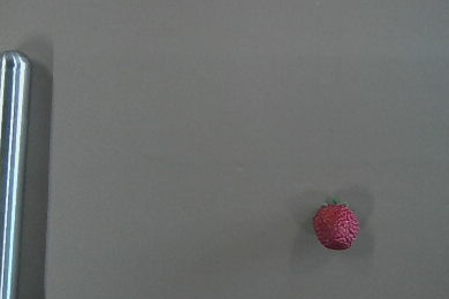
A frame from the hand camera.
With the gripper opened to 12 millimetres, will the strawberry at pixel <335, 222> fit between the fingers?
nope
